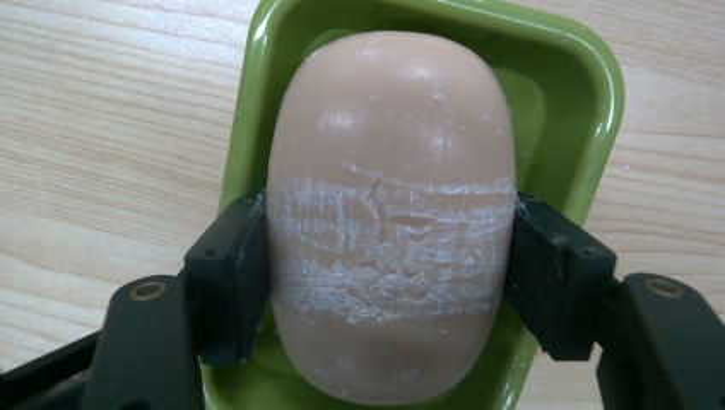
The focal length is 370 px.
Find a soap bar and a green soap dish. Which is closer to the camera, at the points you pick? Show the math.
Soap bar: pixel (390, 183), depth ≈ 6.2 cm
Green soap dish: pixel (549, 58), depth ≈ 9.6 cm
Compare the depths: 6.2 < 9.6
Closer to the camera: soap bar
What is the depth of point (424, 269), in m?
0.068
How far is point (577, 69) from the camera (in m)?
0.092
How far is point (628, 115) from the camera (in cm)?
12.4
